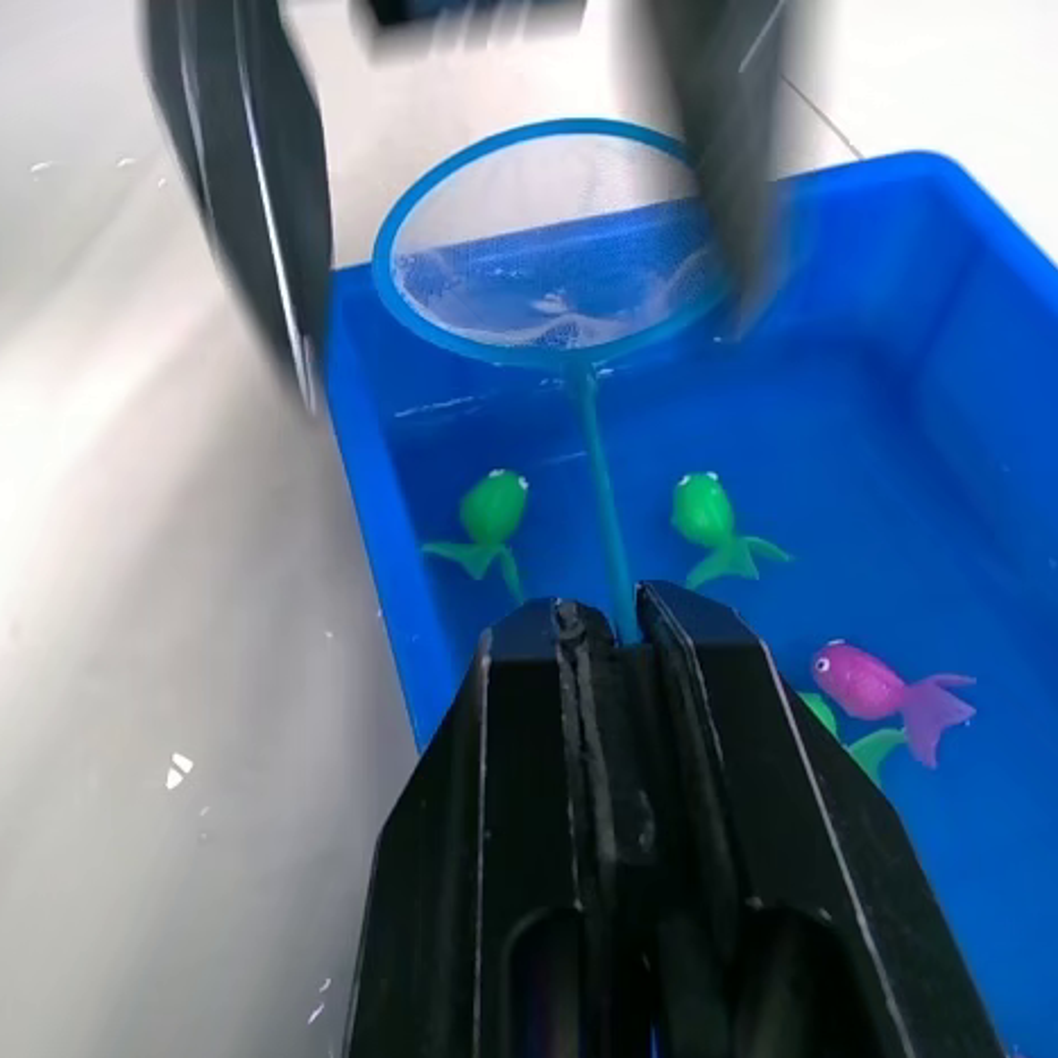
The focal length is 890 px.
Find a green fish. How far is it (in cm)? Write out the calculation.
Position in the image: (703, 515)
Edge pixels: (715, 474), (739, 576)
Span in the image = √((739 − 715)² + (576 − 474)²) = 105 px
True span ≈ 2.9 cm
Distance from the camera = focal length × true span / span in the image = 890 × 2.9 / 105 = 24.6 cm
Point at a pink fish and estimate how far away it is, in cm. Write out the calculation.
Position in the image: (848, 673)
Edge pixels: (829, 643), (952, 724)
Span in the image = √((952 − 829)² + (724 − 643)²) = 147 px
True span ≈ 3.6 cm
Distance from the camera = focal length × true span / span in the image = 890 × 3.6 / 147 = 21.8 cm
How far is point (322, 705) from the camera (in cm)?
24.0
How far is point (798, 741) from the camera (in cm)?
6.6
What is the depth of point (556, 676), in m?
0.069
